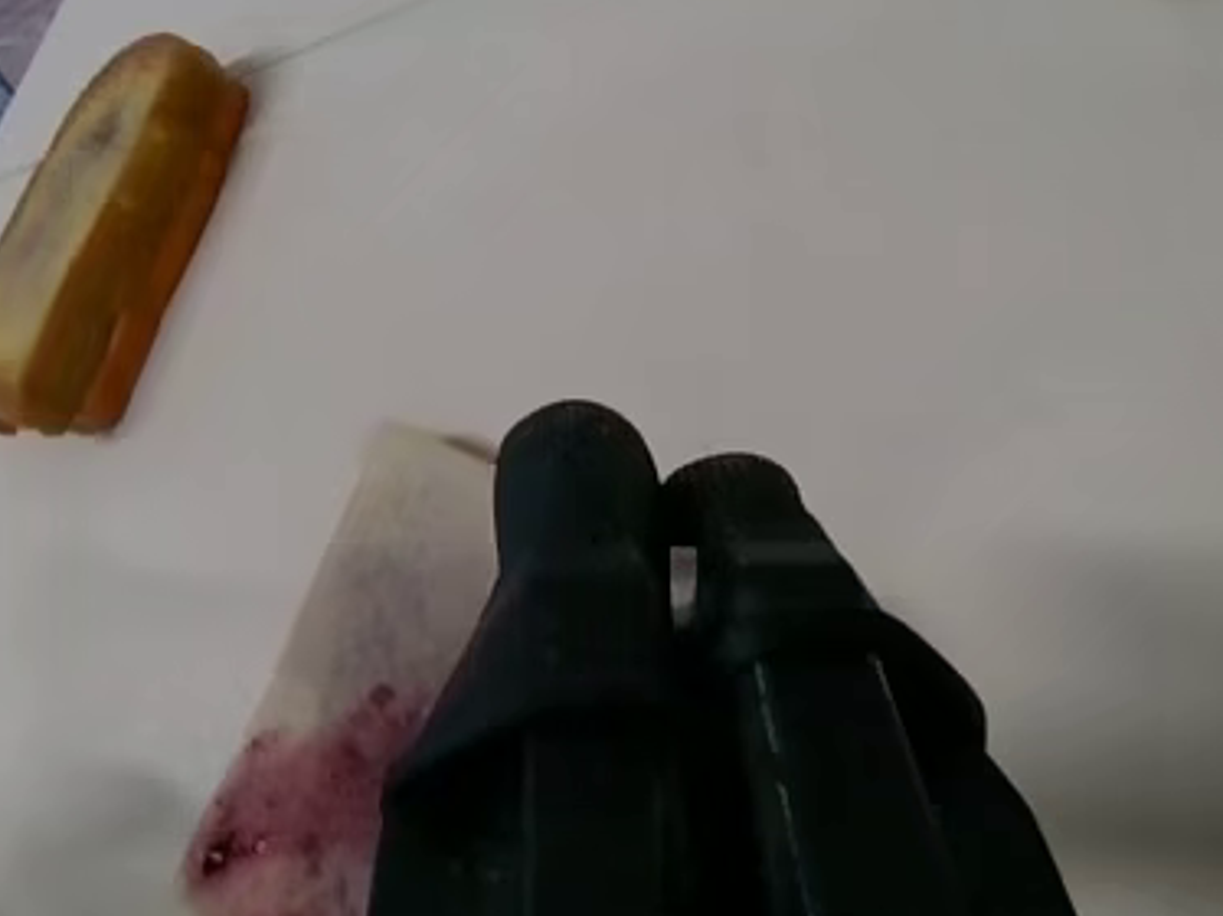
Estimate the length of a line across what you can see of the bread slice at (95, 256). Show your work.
Physical size ≈ 13.8 cm
Edge pixels: (7, 431), (202, 49)
Size in the image = √((202 - 7)² + (431 - 49)²) = 429 px
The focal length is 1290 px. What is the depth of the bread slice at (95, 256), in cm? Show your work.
Distance = focal length · physical size / size in the image = 1290 · 13.8 / 429 = 41.5 cm
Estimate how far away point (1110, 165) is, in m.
0.172
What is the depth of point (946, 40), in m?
0.205
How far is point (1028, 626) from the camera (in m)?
0.151
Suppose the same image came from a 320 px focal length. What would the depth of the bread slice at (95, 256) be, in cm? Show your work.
Distance = focal length · physical size / size in the image = 320 · 13.8 / 429 = 10.3 cm
